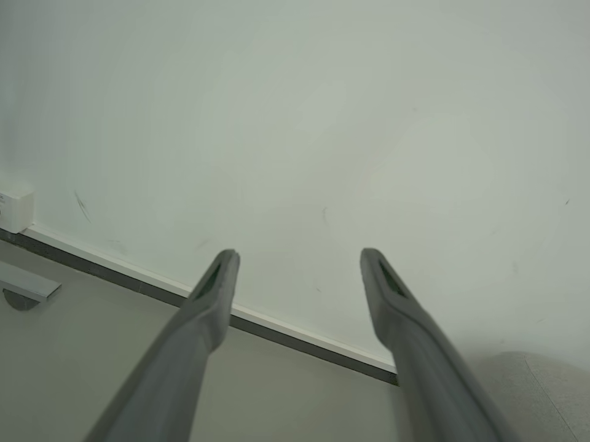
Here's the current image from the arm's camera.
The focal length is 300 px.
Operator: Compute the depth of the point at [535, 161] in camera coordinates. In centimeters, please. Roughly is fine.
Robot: 53
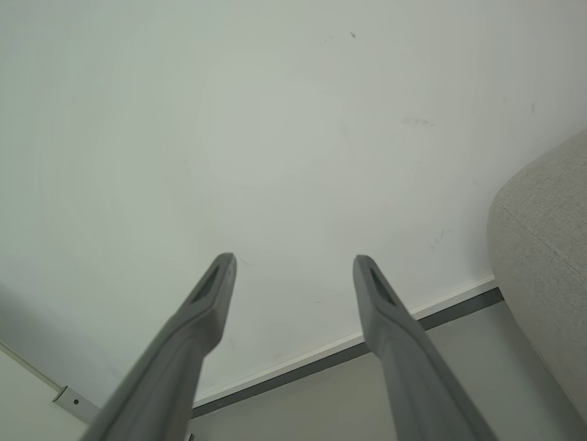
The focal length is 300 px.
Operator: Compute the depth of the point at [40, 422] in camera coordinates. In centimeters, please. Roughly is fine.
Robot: 66
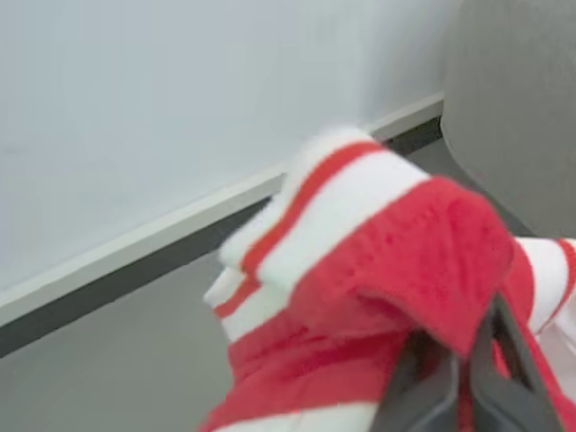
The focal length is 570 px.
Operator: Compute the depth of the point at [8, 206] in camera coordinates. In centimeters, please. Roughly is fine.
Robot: 52
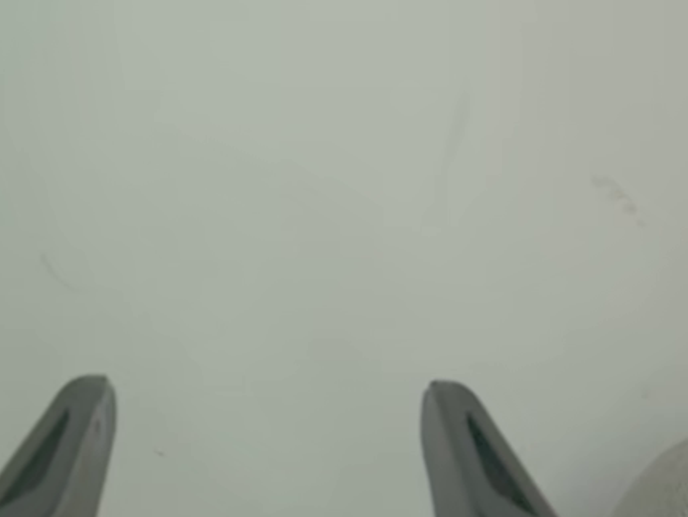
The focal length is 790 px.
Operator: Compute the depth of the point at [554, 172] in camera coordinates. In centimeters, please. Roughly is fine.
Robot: 55
